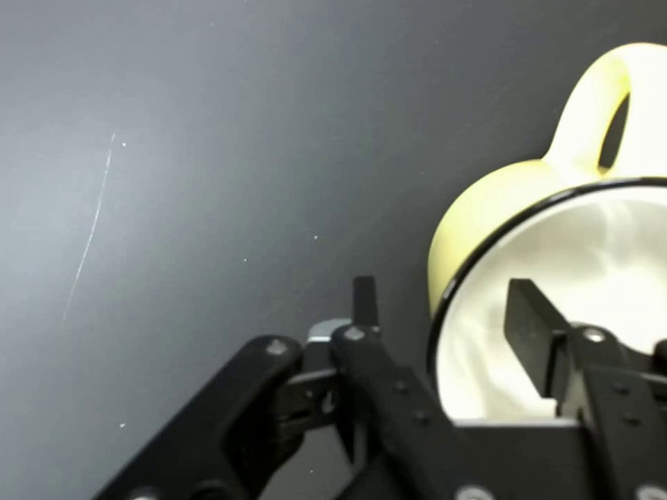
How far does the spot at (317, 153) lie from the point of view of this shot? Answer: 20.3 cm
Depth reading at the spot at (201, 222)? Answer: 21.6 cm
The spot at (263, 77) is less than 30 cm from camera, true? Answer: yes
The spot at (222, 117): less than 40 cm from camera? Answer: yes
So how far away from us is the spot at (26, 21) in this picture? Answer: 20.0 cm
